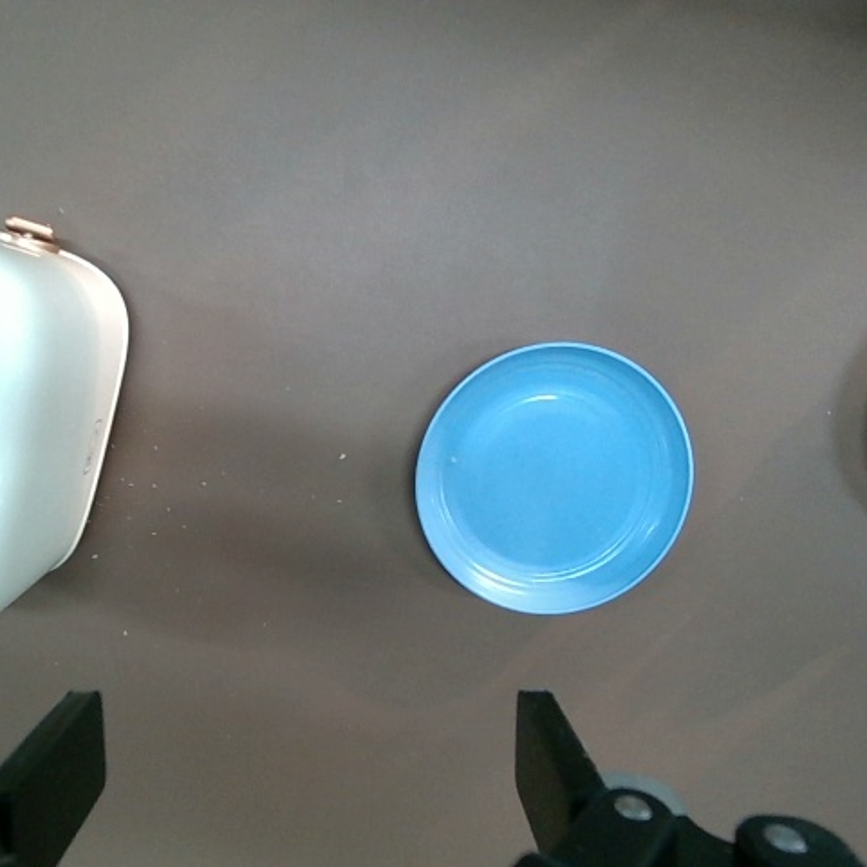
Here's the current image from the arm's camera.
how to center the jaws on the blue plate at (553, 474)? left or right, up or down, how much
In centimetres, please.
right 15.5 centimeters and up 0.7 centimeters
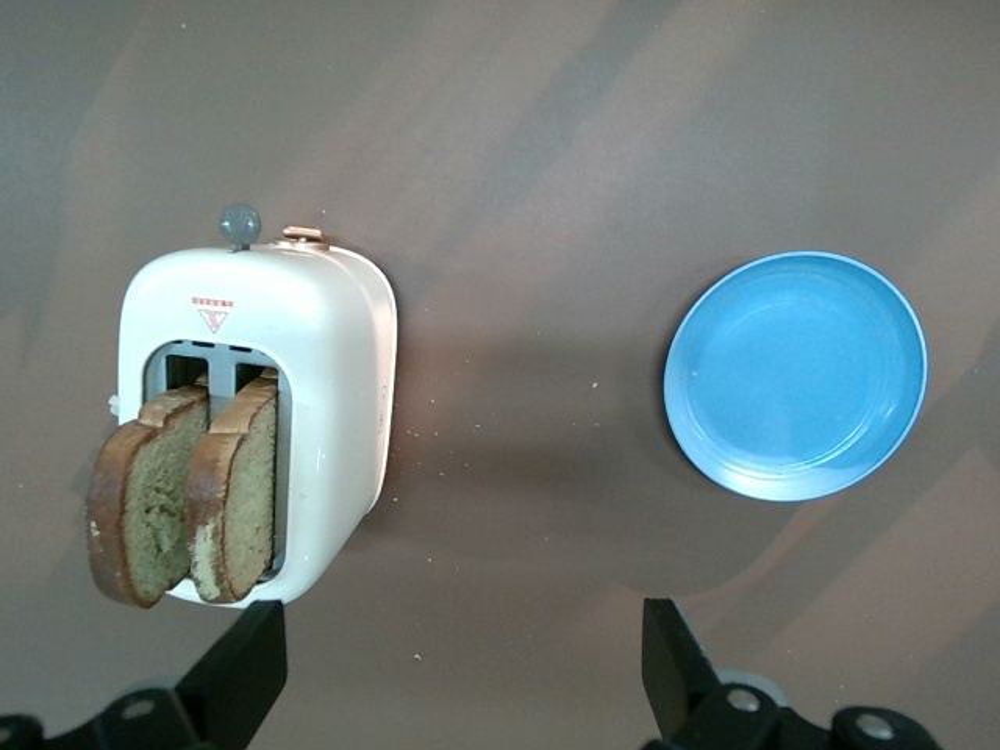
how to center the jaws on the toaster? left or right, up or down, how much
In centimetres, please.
left 10.6 centimeters and up 8.9 centimeters
